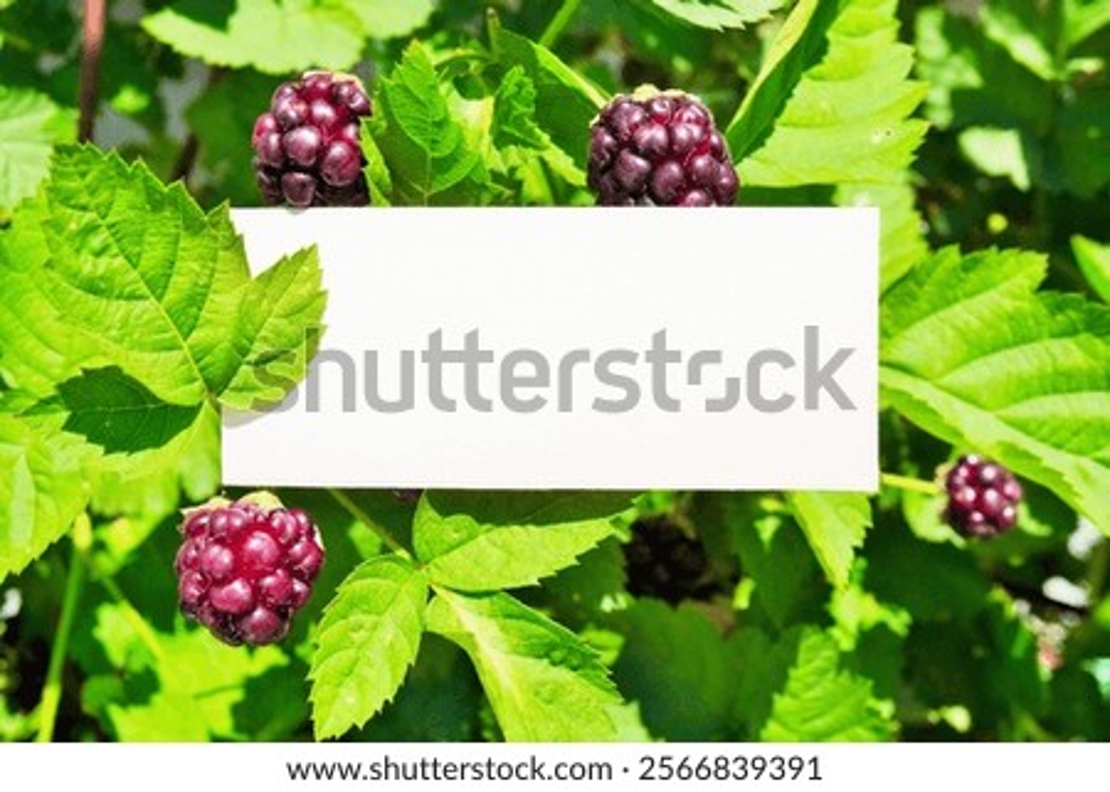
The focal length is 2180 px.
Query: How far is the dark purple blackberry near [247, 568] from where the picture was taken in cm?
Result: 29.5 cm
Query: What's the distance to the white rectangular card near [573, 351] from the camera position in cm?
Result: 30.2 cm
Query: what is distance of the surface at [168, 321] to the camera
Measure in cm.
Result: 30.4 cm
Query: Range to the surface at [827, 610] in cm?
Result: 40.8 cm
